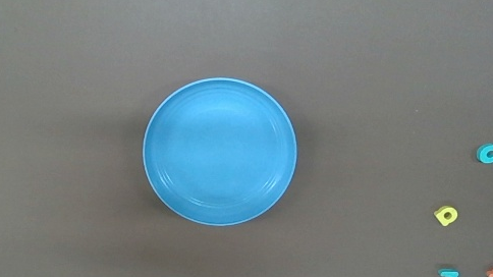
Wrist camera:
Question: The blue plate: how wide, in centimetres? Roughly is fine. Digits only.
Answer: 20

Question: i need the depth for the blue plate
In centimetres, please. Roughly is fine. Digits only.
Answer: 53

